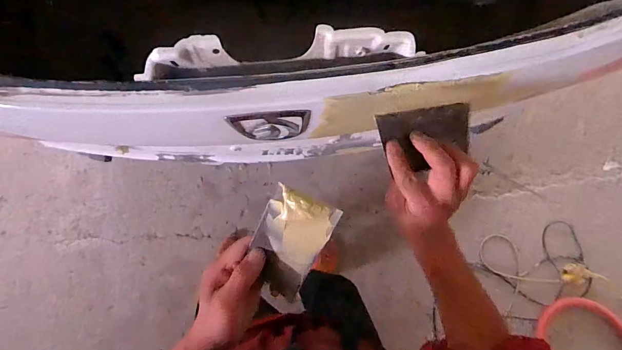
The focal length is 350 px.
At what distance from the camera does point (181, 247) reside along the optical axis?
1.62 metres

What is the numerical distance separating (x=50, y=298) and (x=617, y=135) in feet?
9.03

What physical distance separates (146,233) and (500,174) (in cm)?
170.1

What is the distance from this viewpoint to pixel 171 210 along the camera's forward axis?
5.290 feet

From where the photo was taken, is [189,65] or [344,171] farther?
[344,171]

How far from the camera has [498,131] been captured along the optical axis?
1654 mm

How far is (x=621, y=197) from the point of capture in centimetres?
165.6

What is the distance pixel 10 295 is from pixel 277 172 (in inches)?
53.92

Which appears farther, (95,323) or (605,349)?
(605,349)

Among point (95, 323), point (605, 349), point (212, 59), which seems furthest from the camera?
point (605, 349)

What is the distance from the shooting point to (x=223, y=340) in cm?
37.2

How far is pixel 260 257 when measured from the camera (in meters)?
0.39

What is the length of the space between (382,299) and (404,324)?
0.14 metres

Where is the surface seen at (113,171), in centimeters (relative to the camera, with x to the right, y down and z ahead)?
(-92.5, -1.8, 162.3)

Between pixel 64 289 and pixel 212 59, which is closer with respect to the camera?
pixel 212 59

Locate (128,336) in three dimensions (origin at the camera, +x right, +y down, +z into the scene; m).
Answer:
(-0.808, 0.717, 1.535)

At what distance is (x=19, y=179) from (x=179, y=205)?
2.718ft

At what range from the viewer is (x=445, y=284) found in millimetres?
474

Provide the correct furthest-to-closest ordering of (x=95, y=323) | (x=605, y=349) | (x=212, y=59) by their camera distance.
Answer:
1. (x=605, y=349)
2. (x=95, y=323)
3. (x=212, y=59)

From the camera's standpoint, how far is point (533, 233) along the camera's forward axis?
5.359 ft

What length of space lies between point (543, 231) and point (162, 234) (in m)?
1.79

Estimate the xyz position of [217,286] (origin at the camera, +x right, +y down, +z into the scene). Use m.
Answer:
(-0.104, 0.123, 0.385)

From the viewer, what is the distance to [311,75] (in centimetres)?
41.4
